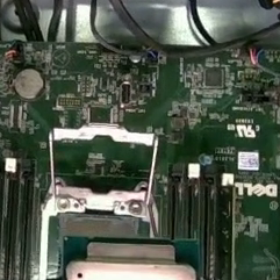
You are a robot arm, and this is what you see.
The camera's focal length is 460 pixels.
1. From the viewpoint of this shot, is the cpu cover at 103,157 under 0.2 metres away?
no
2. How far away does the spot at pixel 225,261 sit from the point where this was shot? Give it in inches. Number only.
12.2
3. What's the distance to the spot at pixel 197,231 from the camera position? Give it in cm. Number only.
30.8
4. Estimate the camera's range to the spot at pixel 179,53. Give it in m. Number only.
0.300
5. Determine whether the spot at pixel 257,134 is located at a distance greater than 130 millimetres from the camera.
yes
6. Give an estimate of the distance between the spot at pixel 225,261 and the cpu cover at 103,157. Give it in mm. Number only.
99
